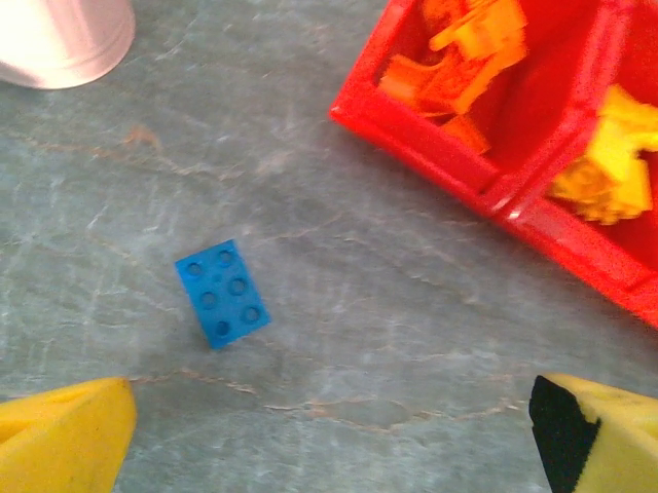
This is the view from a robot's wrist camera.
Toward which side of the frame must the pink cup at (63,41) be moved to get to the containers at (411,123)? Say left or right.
Right.
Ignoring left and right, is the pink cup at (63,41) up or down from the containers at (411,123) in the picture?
Up.
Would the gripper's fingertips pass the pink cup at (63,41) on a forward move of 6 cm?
Nope.
